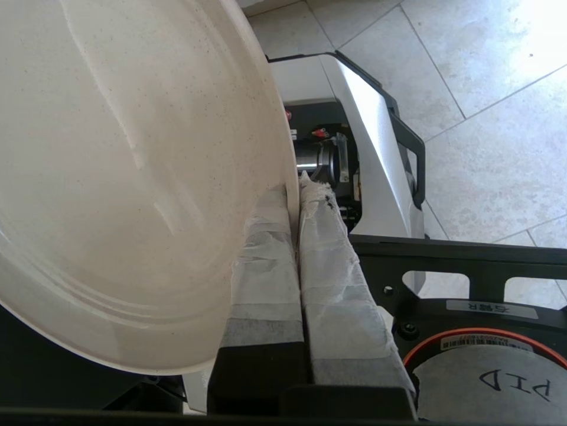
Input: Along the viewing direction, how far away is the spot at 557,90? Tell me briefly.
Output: The spot at 557,90 is at a depth of 0.914 metres.
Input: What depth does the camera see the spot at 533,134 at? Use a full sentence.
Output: As far as I can tell, the spot at 533,134 is 0.963 metres from the camera.
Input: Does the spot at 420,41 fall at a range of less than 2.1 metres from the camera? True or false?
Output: true
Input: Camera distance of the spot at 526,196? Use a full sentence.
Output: The camera sees the spot at 526,196 at a depth of 1.021 metres.
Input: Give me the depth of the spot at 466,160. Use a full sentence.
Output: From where the picture was taken, the spot at 466,160 is about 1.035 metres away.
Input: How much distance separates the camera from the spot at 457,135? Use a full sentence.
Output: Measured from the camera, the spot at 457,135 is 1.020 metres away.
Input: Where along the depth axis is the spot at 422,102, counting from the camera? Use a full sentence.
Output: The z-distance from the camera to the spot at 422,102 is 1.017 metres.
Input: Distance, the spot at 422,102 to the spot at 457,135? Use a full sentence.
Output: The straight-line distance between the spot at 422,102 and the spot at 457,135 is 0.127 metres.
